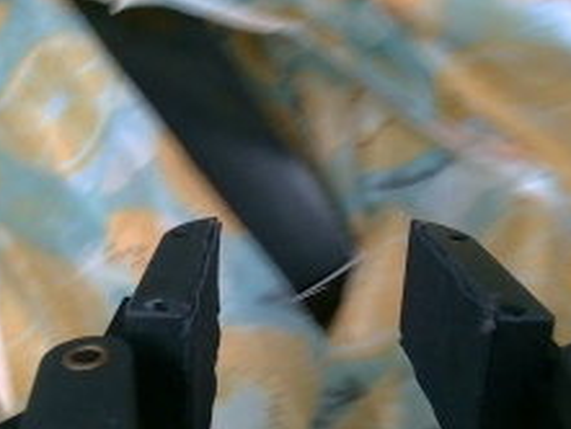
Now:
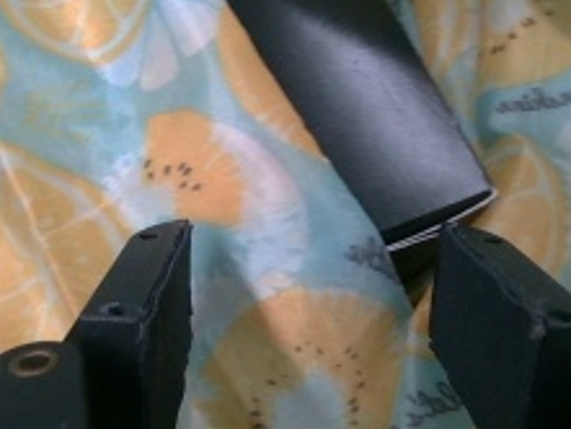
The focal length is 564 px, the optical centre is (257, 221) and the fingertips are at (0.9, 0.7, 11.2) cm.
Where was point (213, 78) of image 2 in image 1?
[157, 183]
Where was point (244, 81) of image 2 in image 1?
[181, 183]
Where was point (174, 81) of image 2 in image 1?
[127, 186]
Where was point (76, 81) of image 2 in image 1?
[50, 187]
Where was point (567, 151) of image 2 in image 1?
[424, 212]
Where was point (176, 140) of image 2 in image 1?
[132, 228]
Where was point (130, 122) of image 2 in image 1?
[95, 217]
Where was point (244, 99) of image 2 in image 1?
[182, 196]
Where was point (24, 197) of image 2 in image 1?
[21, 264]
